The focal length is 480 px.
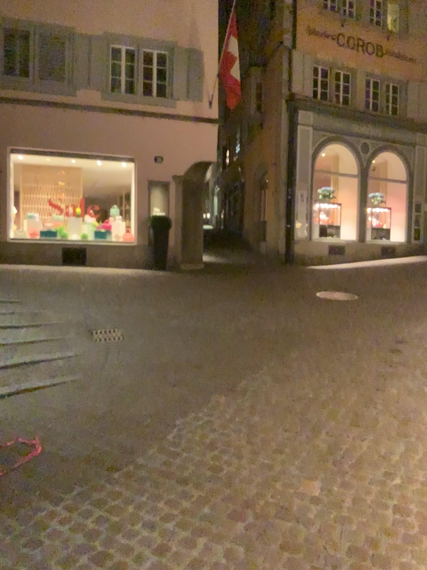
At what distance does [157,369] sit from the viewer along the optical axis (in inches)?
183

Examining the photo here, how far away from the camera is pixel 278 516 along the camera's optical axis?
8.11ft

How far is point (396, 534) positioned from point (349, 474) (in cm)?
54

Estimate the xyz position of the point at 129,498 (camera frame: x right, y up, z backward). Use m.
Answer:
(-0.46, -1.21, -2.63)

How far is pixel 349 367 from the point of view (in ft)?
15.4

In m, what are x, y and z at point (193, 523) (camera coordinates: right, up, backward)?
(-0.10, -1.25, -2.44)

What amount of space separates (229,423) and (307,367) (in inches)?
56.6

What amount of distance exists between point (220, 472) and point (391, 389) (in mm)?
1965

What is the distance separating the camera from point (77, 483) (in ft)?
9.12

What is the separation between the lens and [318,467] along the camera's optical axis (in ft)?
9.61

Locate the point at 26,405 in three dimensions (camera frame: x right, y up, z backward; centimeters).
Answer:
(-147, -100, -379)

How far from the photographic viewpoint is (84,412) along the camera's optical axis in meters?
3.71

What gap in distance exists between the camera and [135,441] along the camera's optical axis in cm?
328

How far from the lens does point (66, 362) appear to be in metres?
4.74

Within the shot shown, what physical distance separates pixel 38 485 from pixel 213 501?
103 centimetres

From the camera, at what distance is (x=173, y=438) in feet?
10.9

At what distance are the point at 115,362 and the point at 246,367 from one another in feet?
4.30
